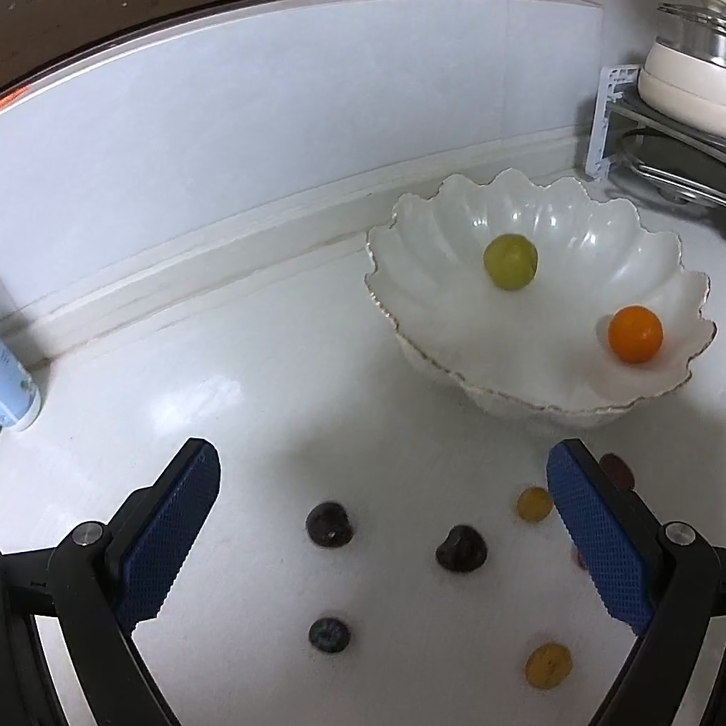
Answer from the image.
Prompt: What's the actual width across the green fruit near (510,262), in cm?
Response: roughly 5 cm

Prompt: depth of the orange fruit near (636,334)
(in cm)
Response: Close to 29 cm.

Prompt: From where this photo was taken, how far away is the white scalloped bowl near (661,273), in cm?
Response: 34 cm from the camera.

